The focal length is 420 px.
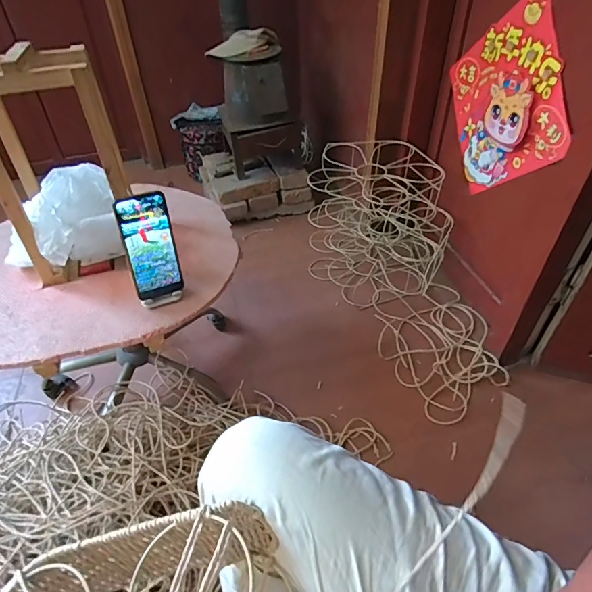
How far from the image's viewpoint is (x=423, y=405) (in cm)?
98.8

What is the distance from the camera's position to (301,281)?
4.314 feet

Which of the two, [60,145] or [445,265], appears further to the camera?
[60,145]

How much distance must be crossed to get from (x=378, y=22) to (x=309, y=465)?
3.559ft

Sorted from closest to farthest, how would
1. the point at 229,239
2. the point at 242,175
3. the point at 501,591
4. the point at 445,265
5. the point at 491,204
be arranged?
the point at 501,591 < the point at 229,239 < the point at 491,204 < the point at 445,265 < the point at 242,175

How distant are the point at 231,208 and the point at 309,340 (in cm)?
61.6

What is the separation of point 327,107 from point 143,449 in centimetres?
126.0

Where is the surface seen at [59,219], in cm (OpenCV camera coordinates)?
(-38.1, -12.3, 65.8)

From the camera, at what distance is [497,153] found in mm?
1011

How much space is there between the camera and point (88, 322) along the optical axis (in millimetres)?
646

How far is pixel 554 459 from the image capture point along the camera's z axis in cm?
84.2

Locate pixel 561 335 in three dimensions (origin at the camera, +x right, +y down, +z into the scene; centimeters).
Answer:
(59.7, 9.1, 97.8)

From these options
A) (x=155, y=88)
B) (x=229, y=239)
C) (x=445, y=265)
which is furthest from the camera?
(x=155, y=88)

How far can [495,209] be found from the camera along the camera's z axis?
1.081m

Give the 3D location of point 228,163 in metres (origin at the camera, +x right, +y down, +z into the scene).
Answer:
(-0.261, -0.500, 1.592)

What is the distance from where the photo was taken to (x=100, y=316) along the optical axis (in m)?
0.653

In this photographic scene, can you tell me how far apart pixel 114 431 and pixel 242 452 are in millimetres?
550

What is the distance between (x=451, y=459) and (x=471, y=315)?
436 millimetres

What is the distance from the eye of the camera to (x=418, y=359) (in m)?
1.075

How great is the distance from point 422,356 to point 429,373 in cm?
5.0

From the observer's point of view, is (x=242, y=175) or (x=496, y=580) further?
(x=242, y=175)

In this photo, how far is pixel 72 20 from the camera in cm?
154.2
